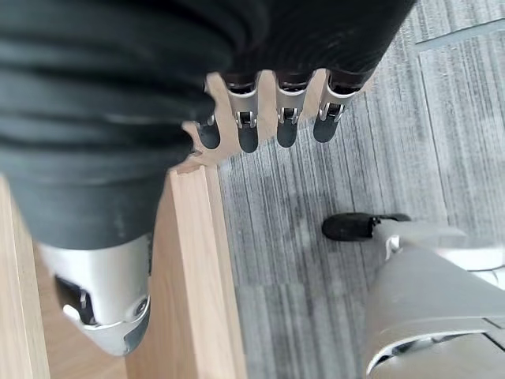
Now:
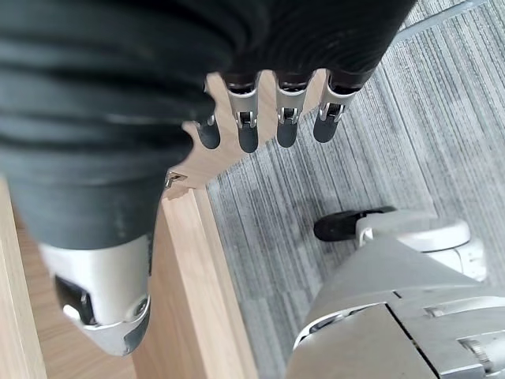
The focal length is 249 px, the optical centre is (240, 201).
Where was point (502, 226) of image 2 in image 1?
out of view
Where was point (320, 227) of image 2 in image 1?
[330, 224]
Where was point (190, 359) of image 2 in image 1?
[180, 335]
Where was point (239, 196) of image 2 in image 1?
[250, 181]
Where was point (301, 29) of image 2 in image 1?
on the gripper
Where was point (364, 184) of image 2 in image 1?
[381, 187]
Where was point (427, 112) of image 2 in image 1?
[457, 124]
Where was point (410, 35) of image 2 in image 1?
[454, 41]
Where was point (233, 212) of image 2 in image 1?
[242, 196]
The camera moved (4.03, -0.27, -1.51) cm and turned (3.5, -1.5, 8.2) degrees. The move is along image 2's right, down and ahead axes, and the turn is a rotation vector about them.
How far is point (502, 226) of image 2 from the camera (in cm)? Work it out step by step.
Same point in image 1: out of view, so can't triangulate
Depth by eye: about 44.9 cm
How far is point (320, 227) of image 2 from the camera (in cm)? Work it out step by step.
Same point in image 1: (330, 224)
Lens distortion: small
Corrected for the turn = (330, 224) rotated by (-3.5, 1.5, -8.2) degrees = (341, 226)
Shift in x = 341 - 320 = 21 px
Pixels from centre = 341 - 240 = 101 px
Depth = (focal length * move right - pixels from centre * move ahead) / shift = (249 * 4.03 - 101 * (-1.51)) / 21 = (1003.47 - (-152.51)) / 21 = 1155.98 / 21 = 55.0 cm
